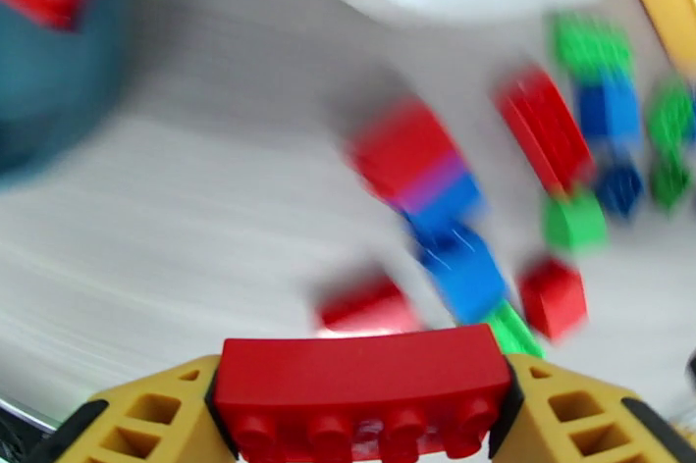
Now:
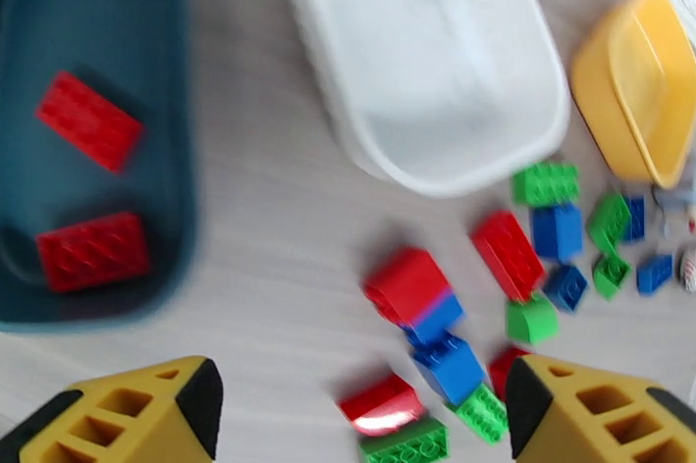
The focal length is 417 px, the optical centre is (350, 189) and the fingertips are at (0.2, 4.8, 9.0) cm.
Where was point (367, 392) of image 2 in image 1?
[350, 300]
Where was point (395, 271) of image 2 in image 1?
[388, 135]
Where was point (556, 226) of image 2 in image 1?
[605, 101]
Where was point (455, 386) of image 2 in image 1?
[467, 301]
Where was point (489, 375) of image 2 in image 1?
[516, 288]
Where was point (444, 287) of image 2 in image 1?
[455, 163]
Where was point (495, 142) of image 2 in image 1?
out of view
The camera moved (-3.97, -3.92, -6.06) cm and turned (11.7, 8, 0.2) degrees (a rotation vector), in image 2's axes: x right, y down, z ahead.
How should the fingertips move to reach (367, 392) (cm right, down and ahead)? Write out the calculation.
In image 1: (350, 300)
Lens distortion: small
Without the rotation = (350, 300) rotated by (-11.7, -8, -0.2) degrees = (289, 400)
Shift in x = 289 − 367 = -78 px
Pixels from centre = 289 − 350 = -61 px
Depth = (focal length × move right − pixels from centre × move ahead) / shift = (417 × (-3.97) − (-61) × (-6.06)) / (-78) = (-1655.49 − 369.66) / (-78) = -2025.15 / (-78) = 26.0 cm
Right of the camera ≈ 1.2 cm
Down from the camera ≈ 14.1 cm
Offset = (right, down, depth) − fingertips = (1.2, 14.1, 26.0) − (0.2, 4.8, 9.0) = (1.0, 9.3, 17.0) cm
Between the fingers? no
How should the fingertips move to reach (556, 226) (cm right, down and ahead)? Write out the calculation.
In image 1: (605, 101)
Lens distortion: too large to triangulate
Depth by eye ≈ 29.3 cm
Right of the camera ≈ 16.1 cm
Down from the camera ≈ 2.9 cm
Offset = (right, down, depth) − fingertips = (16.1, 2.9, 29.3) − (0.2, 4.8, 9.0) = (15.9, -1.9, 20.3) cm
Between the fingers? no
